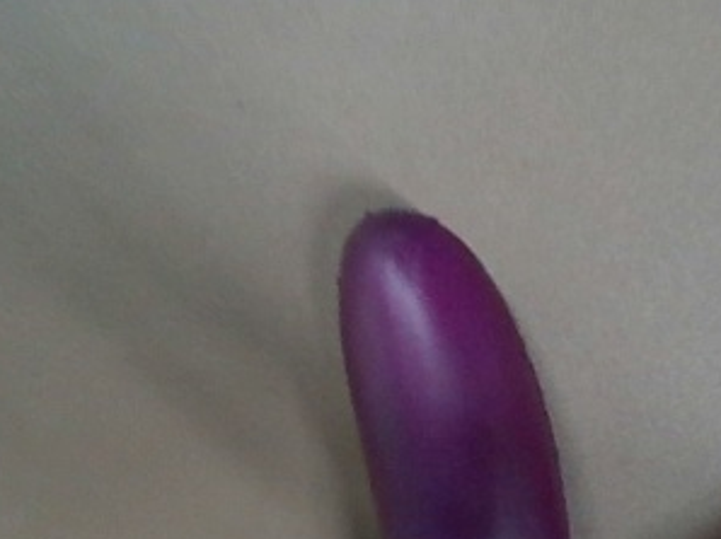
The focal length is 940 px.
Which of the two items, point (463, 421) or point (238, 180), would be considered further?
point (238, 180)

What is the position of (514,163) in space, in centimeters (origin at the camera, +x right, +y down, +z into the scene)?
(3.5, -2.4, 20.9)

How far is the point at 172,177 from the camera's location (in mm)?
219

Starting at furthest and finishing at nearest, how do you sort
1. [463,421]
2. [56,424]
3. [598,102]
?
[56,424] > [598,102] > [463,421]

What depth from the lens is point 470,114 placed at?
0.209m

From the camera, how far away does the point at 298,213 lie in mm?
216

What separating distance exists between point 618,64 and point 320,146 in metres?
0.068

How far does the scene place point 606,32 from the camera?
0.205 meters

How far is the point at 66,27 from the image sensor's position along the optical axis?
0.219 meters

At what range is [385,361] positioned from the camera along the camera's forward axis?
0.600 ft

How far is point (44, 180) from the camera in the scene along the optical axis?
0.729 feet

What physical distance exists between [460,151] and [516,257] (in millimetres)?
27

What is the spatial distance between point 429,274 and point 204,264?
6.0cm

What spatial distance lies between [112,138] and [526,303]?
101mm

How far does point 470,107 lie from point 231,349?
78 mm

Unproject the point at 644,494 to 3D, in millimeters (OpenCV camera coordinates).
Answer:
(67, 53, 213)

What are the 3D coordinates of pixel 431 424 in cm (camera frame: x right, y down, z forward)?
(1.4, 3.0, 17.9)

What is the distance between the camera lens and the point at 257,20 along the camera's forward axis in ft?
0.700

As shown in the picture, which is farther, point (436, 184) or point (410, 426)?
point (436, 184)

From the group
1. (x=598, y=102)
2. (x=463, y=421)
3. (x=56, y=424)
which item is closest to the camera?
(x=463, y=421)

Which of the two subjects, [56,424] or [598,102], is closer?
[598,102]

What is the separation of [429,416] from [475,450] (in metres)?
0.011

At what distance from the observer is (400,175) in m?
0.212
